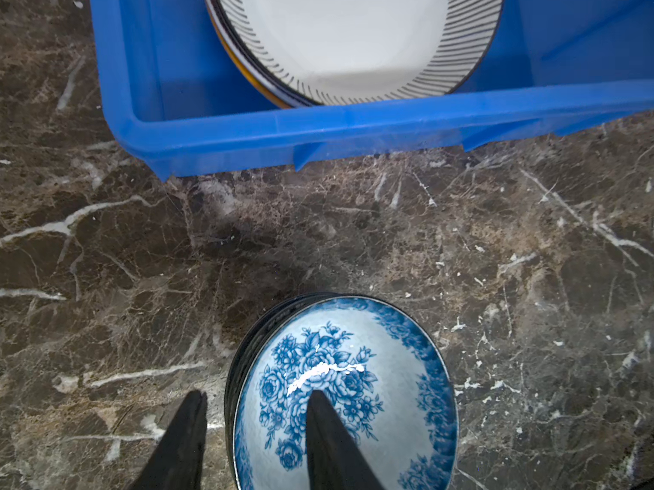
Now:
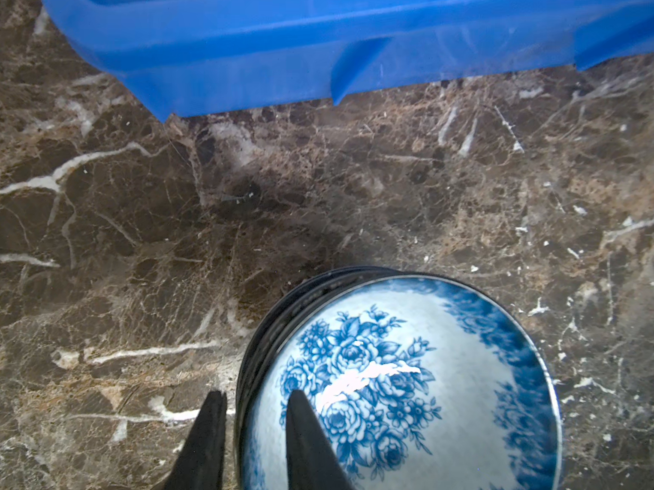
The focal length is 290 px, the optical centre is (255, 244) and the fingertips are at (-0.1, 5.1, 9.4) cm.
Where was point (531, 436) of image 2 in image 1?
[440, 412]
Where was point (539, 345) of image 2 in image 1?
[461, 355]
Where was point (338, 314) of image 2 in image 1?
[302, 330]
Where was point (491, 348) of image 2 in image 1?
[410, 349]
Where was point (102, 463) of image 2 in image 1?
[94, 483]
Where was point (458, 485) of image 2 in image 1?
[397, 461]
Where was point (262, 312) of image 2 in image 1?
[242, 334]
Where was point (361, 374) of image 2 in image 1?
[322, 379]
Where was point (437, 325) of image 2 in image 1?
[375, 335]
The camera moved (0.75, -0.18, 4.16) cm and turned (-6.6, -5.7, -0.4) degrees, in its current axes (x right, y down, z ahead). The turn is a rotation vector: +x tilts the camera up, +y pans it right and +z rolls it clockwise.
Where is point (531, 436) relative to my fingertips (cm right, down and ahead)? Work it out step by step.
Match in image 1: (440, 412)
Lens distortion: small
Corrected for the turn = (440, 412) rotated by (6.6, 5.7, 0.4) degrees = (469, 381)
Parallax in x = 469 − 531 = -62 px
Pixels from centre = 469 − 255 = 214 px
Depth = (focal length × move right − pixels from centre × move ahead) ÷ parallax = (290 × 0.75 − 214 × 4.16) ÷ (-62) = (217.5 − 890.24) ÷ (-62) = -672.74 ÷ (-62) = 10.9 cm
Right of the camera ≈ 10.5 cm
Down from the camera ≈ 6.8 cm
From the fingertips = (right, down, depth) − fingertips = (10.5, 6.8, 10.9) − (-0.1, 5.1, 9.4) = (10.6, 1.7, 1.5) cm
If I closed now, would that point be between the fingertips? no
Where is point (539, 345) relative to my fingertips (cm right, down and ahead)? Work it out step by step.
Match in image 1: (461, 355)
Lens distortion: small
Corrected for the turn = (461, 355) rotated by (6.6, 5.7, 0.4) degrees = (498, 327)
Parallax in x = 498 − 539 = -41 px
Pixels from centre = 498 − 255 = 243 px
Depth = (focal length × move right − pixels from centre × move ahead) ÷ parallax = (290 × 0.75 − 243 × 4.16) ÷ (-41) = (217.5 − 1010.88) ÷ (-41) = -793.38 ÷ (-41) = 19.4 cm
Right of the camera ≈ 19.2 cm
Down from the camera ≈ 6.4 cm
From the fingertips = (right, down, depth) − fingertips = (19.2, 6.4, 19.4) − (-0.1, 5.1, 9.4) = (19.3, 1.3, 10.0) cm
If I closed now, would that point be between the fingertips? no
